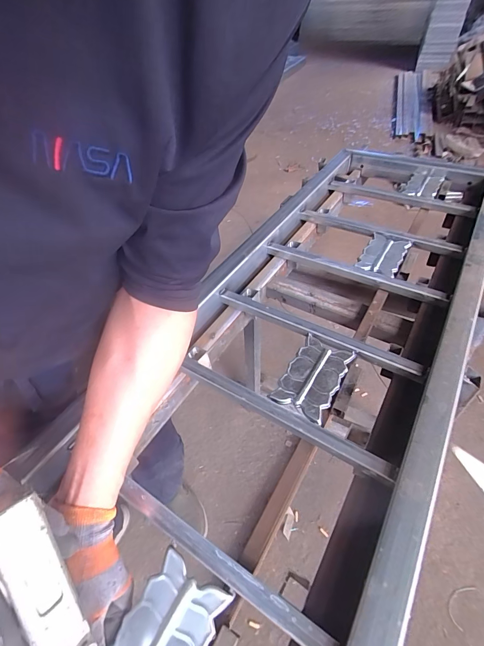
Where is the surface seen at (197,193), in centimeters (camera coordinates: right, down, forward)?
(-3.6, -10.3, 26.0)

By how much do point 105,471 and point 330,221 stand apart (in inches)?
28.25

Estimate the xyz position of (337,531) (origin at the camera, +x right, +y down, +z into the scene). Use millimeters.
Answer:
(114, 249, 387)

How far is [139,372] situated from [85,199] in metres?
0.185

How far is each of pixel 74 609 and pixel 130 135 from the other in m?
0.319

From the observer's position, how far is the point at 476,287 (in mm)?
550

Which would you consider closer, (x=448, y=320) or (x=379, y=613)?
(x=379, y=613)

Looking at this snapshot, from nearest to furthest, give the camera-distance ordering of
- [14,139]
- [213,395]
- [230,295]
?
1. [14,139]
2. [230,295]
3. [213,395]

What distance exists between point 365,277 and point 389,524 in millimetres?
430

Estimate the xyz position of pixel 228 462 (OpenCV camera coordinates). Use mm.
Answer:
(-52, 535, 1249)

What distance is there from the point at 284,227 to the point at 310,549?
0.997 meters

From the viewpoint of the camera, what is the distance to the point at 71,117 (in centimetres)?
17.4

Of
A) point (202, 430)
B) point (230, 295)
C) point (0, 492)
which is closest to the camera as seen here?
point (0, 492)

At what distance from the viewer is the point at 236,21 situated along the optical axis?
0.545 feet

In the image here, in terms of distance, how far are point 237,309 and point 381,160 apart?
0.748 metres

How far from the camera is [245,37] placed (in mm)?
172

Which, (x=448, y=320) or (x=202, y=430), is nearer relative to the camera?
(x=448, y=320)

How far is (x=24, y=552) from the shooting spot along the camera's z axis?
21.7cm

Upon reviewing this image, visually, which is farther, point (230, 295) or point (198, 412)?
point (198, 412)

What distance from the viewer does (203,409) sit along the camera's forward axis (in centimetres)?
140.5

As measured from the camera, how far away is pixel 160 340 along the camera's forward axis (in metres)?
0.344

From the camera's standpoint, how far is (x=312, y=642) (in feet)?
0.954

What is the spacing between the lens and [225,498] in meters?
1.155
